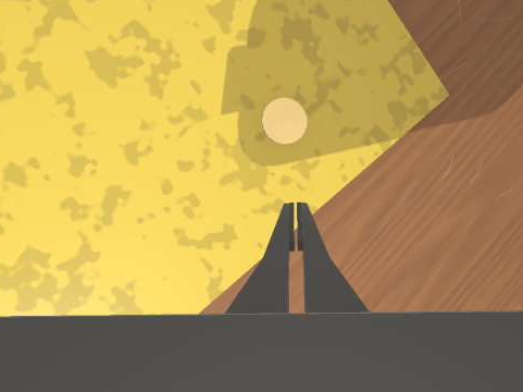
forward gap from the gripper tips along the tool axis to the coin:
4.3 cm
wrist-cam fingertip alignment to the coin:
Left by 0.5 cm; up by 1.8 cm
